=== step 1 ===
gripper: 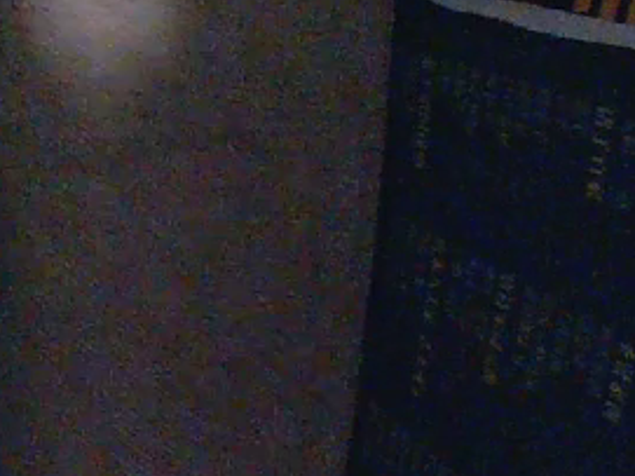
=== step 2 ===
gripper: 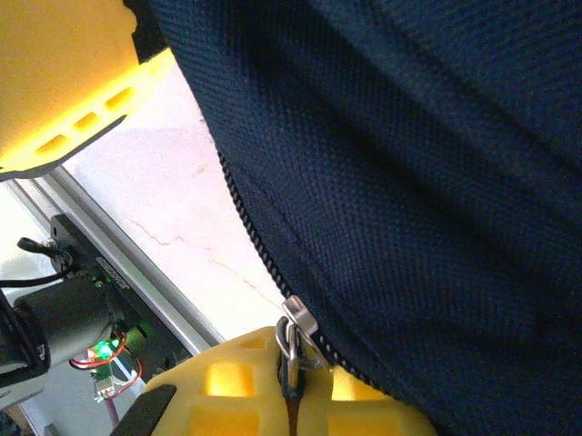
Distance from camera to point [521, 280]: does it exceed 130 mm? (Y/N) N
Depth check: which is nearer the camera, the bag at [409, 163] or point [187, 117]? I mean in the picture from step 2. Going with the bag at [409, 163].
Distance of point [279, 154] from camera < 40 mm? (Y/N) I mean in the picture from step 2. N
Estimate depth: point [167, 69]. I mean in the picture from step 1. That's 95 mm.
